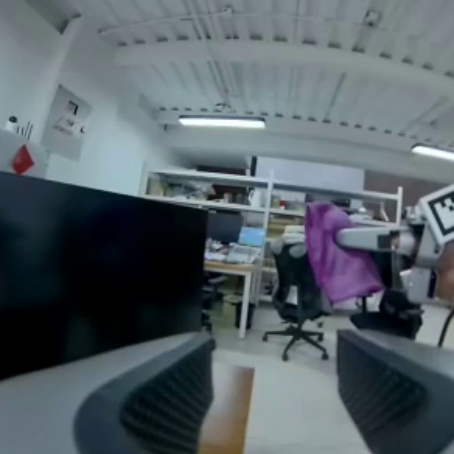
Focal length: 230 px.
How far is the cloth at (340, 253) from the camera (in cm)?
31.5
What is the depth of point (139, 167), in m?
3.055
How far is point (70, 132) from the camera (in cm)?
165.6
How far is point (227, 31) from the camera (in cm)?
175.5
